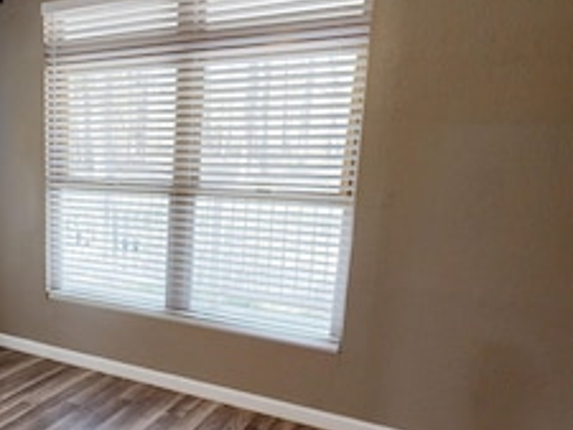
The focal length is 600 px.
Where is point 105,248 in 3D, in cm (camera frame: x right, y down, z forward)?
(-108, 20, 346)

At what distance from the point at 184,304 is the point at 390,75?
59.5 inches

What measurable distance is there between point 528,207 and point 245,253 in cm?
119

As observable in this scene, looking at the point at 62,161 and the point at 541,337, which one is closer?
the point at 541,337

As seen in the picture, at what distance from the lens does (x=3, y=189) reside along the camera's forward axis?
3.55 m

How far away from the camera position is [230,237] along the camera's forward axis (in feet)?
10.6

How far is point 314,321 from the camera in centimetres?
314

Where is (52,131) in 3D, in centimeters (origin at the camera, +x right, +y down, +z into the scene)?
(-141, -52, 343)

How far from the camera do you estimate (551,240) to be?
9.20 ft

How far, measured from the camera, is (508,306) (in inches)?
113

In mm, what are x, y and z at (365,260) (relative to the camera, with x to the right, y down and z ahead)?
(304, 221, 3029)

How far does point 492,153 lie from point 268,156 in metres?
0.91

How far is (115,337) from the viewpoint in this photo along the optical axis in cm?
346

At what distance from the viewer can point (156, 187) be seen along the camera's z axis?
3.30 meters

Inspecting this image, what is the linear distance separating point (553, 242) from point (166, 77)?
185 cm

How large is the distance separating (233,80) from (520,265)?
4.83 feet

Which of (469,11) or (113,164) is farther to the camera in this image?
(113,164)

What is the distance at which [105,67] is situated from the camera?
3.28 m

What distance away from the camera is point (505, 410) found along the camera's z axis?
115 inches

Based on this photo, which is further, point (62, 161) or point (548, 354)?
point (62, 161)

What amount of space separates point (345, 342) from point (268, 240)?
605 mm
